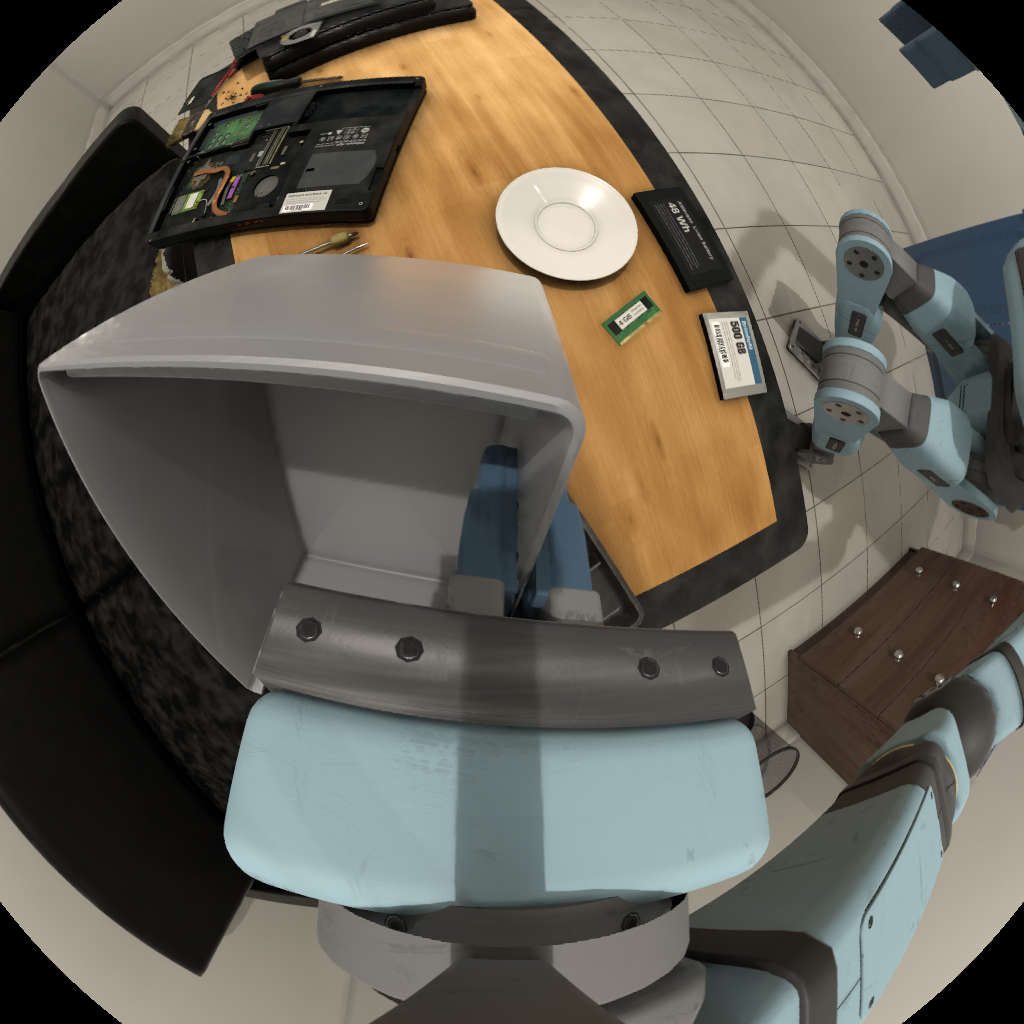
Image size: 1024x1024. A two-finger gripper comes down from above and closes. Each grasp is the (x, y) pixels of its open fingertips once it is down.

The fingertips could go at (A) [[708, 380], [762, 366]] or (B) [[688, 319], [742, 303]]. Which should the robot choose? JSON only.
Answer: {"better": "A", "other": "slips"}

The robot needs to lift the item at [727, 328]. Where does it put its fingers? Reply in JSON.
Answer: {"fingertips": [[703, 359], [760, 354]]}

